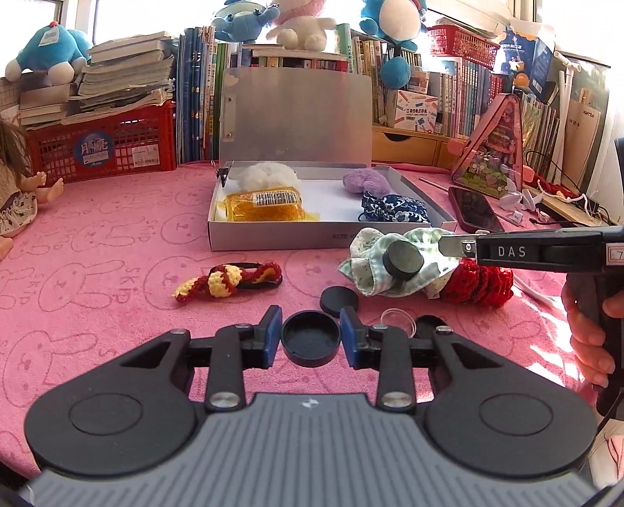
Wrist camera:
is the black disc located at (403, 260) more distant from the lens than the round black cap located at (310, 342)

yes

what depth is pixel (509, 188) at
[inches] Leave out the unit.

19.8

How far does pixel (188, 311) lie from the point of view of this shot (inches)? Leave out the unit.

8.8

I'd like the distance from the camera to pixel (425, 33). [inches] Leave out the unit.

24.7

